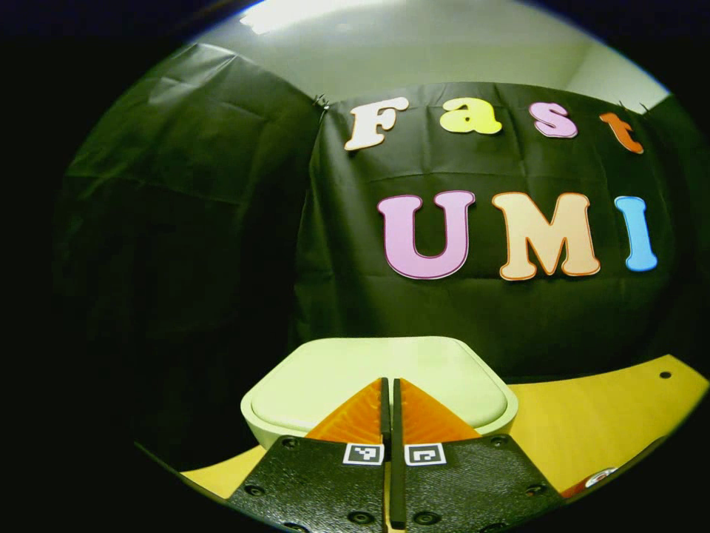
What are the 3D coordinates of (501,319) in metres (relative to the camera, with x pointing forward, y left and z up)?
(0.591, -0.435, -0.185)

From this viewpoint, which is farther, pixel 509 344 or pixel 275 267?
pixel 275 267

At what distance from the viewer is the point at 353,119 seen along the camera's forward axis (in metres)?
0.86

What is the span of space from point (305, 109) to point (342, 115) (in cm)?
18.7

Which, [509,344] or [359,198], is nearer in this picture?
[509,344]

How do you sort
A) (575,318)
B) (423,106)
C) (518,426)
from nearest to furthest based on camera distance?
(518,426) < (575,318) < (423,106)

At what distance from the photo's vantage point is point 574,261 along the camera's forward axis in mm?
467

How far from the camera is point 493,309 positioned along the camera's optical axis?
60.3 centimetres

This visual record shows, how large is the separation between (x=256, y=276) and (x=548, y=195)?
980 mm

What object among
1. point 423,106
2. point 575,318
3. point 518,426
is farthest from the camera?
point 423,106

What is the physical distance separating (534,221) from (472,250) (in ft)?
0.73

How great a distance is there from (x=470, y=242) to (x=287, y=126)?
0.85 meters

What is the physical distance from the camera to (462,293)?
2.134 feet

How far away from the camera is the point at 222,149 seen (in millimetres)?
541

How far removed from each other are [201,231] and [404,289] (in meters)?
0.65

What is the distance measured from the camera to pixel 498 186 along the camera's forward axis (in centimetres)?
58.5

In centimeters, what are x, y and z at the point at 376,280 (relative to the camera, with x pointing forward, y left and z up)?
(79.2, -7.1, -5.6)

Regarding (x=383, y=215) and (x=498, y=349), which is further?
(x=383, y=215)

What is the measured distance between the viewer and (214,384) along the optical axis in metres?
0.52

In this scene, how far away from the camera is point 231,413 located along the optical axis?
539mm

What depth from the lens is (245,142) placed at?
1.987 ft

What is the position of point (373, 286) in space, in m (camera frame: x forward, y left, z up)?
(0.796, -0.064, -0.076)

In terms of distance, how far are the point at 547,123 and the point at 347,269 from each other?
101.7cm
